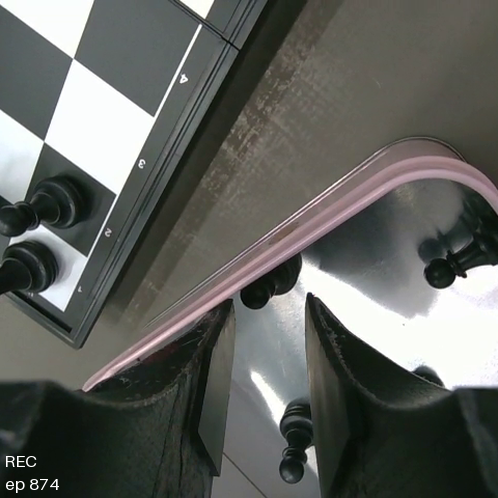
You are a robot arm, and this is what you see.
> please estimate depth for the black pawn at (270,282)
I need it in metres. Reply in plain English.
I'd say 0.148 metres.
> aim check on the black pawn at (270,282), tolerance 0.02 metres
Yes
